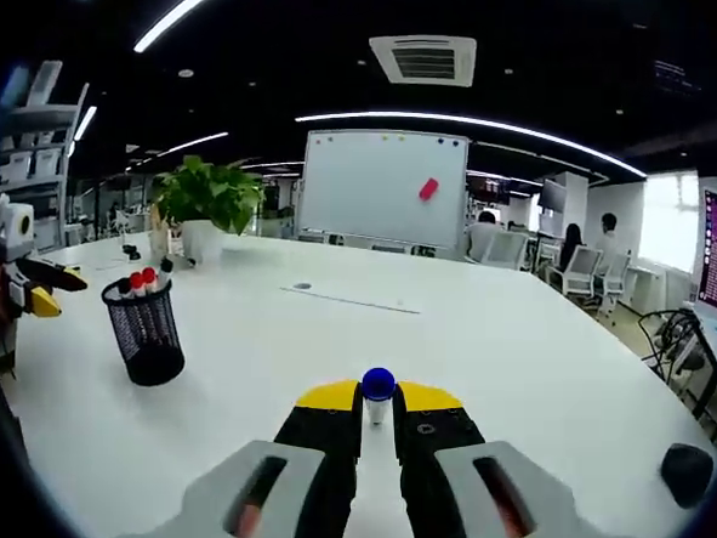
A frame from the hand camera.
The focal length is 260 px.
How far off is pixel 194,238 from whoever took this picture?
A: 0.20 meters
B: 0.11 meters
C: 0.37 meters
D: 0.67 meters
D
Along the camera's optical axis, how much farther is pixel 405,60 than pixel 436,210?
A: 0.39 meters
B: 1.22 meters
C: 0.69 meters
C
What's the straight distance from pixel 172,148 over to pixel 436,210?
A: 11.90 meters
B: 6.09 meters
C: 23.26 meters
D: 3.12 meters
B
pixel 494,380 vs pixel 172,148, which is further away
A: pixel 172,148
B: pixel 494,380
A
